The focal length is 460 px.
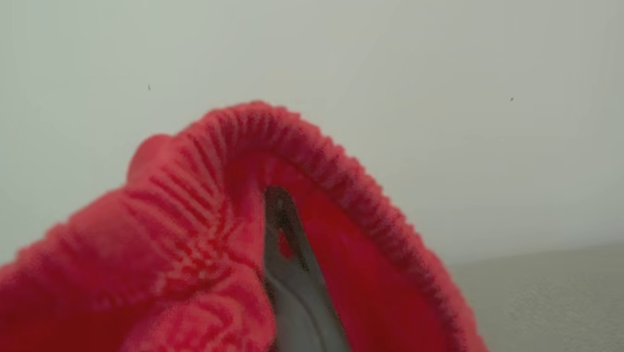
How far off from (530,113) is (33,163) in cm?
74.5

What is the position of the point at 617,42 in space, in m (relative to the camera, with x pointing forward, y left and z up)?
(0.731, -0.468, 0.207)

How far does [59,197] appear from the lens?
0.61 metres

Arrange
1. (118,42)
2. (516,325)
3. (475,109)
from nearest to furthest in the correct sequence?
(516,325) < (118,42) < (475,109)

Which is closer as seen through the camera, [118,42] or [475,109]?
[118,42]

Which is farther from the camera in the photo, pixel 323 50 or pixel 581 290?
pixel 323 50

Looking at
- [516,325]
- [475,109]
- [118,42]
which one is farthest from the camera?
[475,109]

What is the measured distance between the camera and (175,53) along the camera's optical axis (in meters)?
0.60

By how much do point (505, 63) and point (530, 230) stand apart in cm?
28.6

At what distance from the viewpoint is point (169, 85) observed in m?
0.61

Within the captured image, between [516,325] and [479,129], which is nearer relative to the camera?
[516,325]

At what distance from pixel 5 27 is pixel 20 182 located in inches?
8.26

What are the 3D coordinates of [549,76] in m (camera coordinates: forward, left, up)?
(0.722, -0.360, 0.152)

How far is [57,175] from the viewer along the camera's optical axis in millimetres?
602

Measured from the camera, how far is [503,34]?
2.260 ft

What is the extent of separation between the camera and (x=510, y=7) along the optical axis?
0.68 meters

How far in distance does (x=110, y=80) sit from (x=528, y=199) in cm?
67.5

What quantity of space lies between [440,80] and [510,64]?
4.35 inches

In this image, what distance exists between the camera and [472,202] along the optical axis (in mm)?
756

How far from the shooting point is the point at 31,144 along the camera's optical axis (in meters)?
0.58

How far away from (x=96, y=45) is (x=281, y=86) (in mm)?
257

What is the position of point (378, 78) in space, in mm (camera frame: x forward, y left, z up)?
(669, -94, 142)

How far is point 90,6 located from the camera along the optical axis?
560mm
